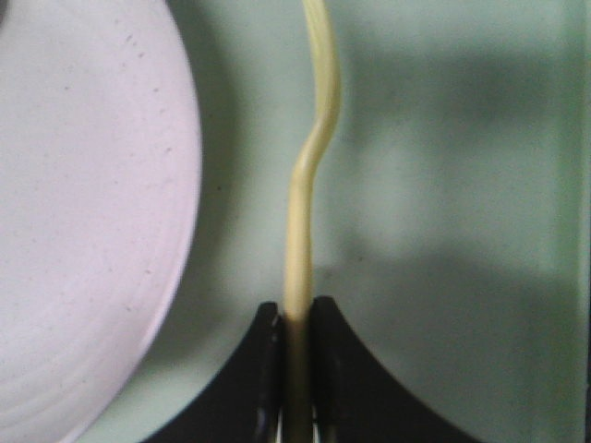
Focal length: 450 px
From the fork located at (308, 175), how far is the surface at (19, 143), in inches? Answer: 4.1
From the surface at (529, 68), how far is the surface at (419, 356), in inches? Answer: 3.7
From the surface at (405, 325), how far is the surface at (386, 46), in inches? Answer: 3.5
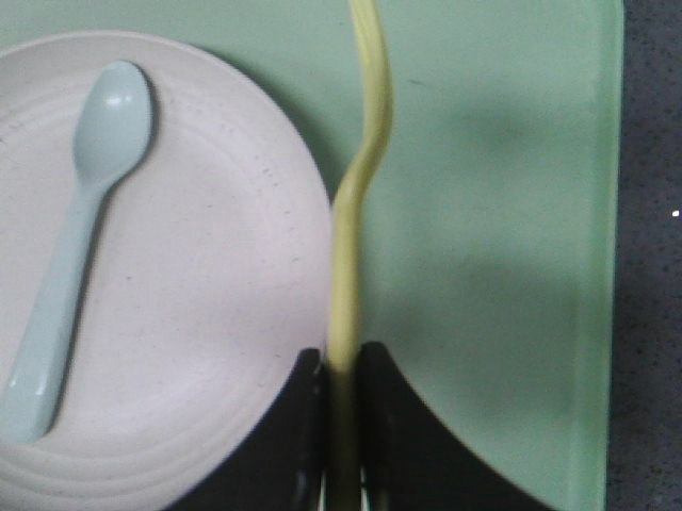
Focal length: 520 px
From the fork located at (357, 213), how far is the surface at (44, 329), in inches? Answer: 6.1
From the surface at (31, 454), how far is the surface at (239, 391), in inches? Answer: 3.4
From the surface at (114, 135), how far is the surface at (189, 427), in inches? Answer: 4.8
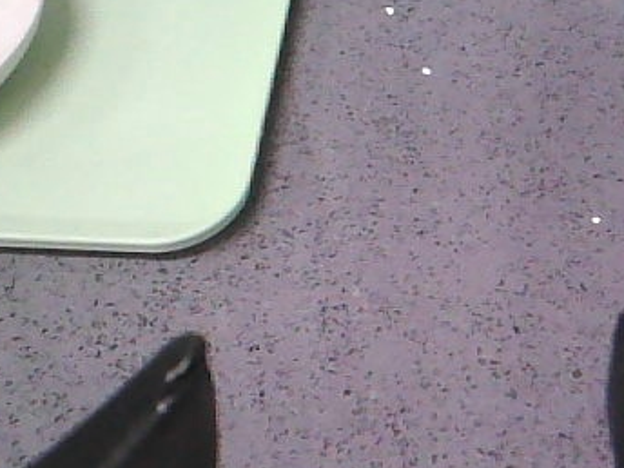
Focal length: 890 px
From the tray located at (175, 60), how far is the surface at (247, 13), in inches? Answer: 1.8
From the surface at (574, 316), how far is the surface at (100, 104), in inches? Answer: 9.0
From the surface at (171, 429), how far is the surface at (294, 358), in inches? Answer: 9.2
